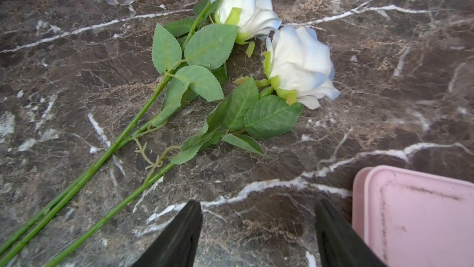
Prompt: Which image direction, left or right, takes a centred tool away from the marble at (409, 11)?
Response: Left.

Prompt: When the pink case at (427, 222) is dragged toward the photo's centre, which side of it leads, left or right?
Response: Left.

